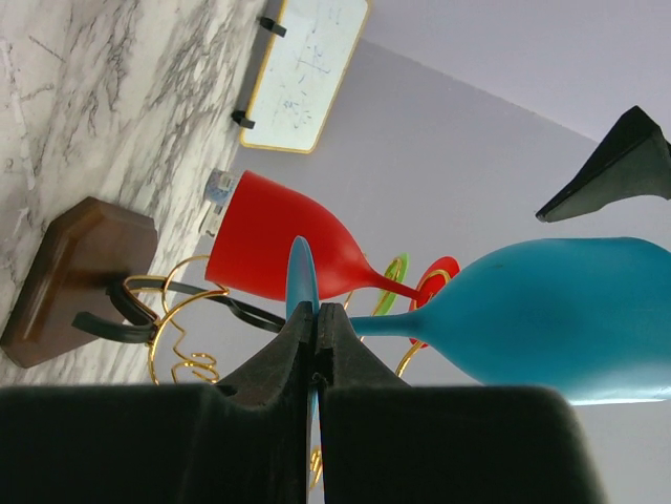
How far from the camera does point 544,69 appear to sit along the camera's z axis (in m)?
0.75

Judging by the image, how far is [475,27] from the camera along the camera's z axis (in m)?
0.71

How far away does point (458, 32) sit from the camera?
2.406 ft

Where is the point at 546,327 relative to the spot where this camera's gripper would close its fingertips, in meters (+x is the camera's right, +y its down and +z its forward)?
(0.090, 0.011, 0.015)

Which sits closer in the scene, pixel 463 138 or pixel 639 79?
pixel 639 79

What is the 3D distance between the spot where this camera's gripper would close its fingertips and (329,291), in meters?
0.14

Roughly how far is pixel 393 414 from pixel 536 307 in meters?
0.15

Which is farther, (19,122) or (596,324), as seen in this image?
(19,122)

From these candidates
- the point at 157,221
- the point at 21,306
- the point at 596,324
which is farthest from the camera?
the point at 157,221

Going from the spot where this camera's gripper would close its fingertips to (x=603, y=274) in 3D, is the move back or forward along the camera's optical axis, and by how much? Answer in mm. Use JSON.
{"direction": "forward", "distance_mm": 21}

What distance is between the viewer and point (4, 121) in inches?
8.22

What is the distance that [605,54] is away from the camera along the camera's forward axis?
662 mm

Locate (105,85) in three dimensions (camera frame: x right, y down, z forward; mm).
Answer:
(-161, -117, 284)

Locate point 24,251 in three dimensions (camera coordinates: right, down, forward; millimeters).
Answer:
(-204, -2, 266)

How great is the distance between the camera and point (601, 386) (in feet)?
0.54

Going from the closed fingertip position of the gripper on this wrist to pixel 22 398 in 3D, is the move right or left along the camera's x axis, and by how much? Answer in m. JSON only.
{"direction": "left", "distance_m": 0.019}

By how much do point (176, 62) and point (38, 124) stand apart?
0.18 meters

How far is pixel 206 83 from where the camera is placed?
48.6 cm

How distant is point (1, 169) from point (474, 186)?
0.82 m

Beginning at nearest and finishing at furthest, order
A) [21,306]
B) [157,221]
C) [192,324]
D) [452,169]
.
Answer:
[21,306], [157,221], [192,324], [452,169]

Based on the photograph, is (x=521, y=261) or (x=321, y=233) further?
(x=321, y=233)

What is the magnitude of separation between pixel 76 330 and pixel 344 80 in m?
0.71

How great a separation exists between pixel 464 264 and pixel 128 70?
2.407 ft

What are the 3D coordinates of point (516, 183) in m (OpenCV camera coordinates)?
(0.390, -0.154, 0.895)

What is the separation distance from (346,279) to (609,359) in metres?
0.17

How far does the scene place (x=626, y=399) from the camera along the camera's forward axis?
170mm

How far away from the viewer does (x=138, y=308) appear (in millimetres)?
331
